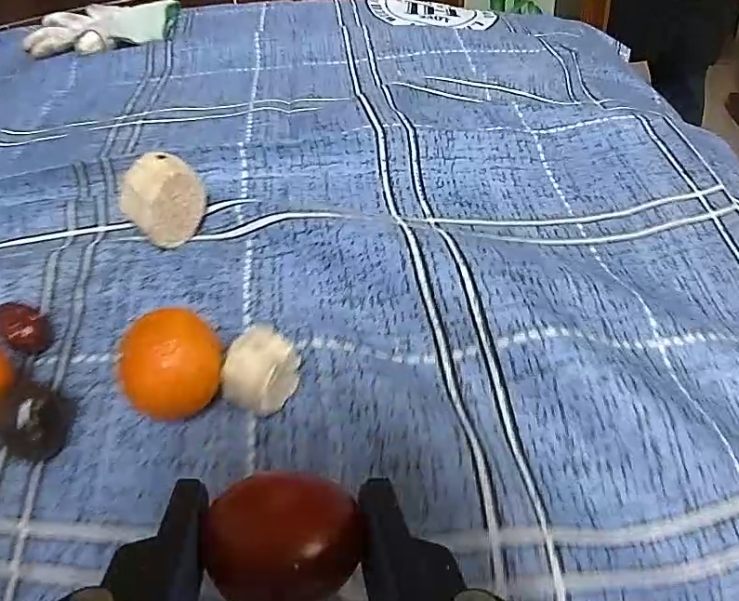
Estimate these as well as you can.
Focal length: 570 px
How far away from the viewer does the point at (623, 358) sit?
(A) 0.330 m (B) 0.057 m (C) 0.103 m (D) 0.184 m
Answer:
D
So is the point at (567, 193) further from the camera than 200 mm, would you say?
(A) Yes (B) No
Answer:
A
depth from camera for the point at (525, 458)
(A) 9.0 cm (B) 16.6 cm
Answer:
B
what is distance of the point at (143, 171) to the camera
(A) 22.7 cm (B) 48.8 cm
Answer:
A
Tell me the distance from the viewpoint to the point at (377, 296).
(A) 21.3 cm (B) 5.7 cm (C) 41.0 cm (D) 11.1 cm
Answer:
A
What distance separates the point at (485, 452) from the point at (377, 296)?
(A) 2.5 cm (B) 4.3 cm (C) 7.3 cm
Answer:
C
